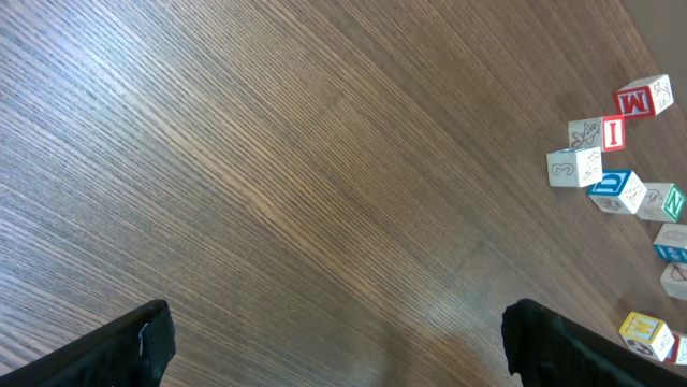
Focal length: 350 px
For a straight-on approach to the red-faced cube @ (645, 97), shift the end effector 28.1cm to the right and 1.2cm up.
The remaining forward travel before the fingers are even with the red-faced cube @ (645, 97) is 26.0cm.
